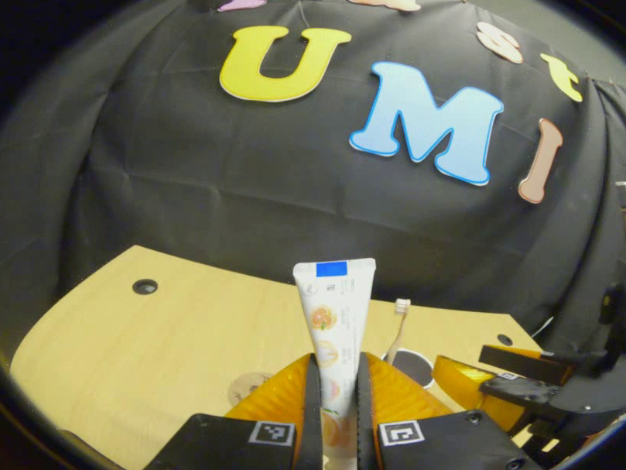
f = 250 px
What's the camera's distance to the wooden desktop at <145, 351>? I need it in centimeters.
29.2
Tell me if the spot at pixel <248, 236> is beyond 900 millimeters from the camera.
No.
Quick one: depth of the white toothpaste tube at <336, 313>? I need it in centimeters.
10.7
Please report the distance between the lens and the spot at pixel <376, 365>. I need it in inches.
4.5
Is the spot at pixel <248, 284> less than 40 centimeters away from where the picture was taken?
No.
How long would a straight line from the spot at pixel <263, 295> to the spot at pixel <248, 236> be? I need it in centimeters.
21.1
